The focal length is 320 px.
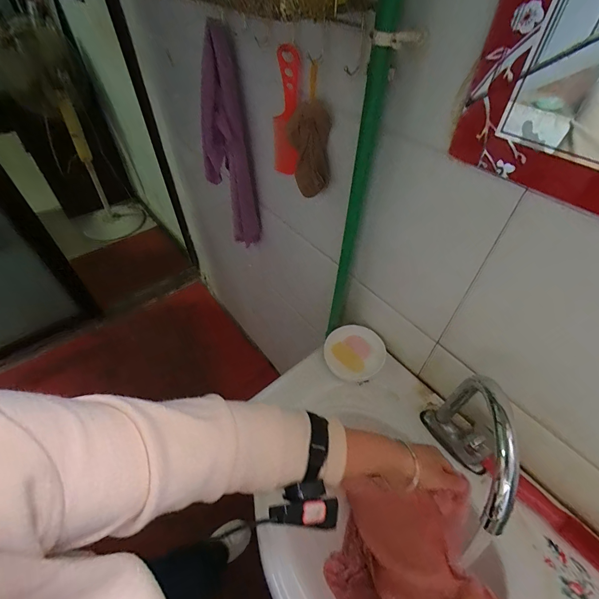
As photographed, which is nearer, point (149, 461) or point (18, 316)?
point (149, 461)

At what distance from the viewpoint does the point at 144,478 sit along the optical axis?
0.747 feet

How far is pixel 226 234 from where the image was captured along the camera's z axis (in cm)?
172.9

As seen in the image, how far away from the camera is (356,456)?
0.395 metres

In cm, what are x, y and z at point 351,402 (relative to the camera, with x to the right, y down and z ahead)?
(10.2, 20.1, 63.3)

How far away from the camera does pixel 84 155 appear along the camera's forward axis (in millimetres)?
2171

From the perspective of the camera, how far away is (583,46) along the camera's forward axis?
1104 millimetres

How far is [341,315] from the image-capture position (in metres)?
0.731

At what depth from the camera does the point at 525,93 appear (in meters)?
1.231

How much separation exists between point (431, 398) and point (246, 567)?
37.04 inches

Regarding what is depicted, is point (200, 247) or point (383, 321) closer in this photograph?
point (383, 321)

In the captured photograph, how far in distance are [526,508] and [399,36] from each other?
2.247 feet

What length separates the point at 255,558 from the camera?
3.614 ft

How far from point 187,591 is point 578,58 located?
2216mm

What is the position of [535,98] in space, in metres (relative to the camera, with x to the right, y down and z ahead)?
(0.905, -0.771, 1.240)

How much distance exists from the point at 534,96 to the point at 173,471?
1.668 meters

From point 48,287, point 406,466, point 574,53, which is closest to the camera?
point 406,466

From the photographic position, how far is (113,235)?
245.9 centimetres

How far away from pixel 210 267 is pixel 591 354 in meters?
1.672

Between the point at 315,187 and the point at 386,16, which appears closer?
the point at 386,16

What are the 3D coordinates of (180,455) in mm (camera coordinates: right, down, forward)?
(-93, 122, 253)

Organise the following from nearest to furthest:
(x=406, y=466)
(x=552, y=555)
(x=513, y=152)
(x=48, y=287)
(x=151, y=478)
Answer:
(x=151, y=478) < (x=513, y=152) < (x=406, y=466) < (x=552, y=555) < (x=48, y=287)

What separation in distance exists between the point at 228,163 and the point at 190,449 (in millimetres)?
745
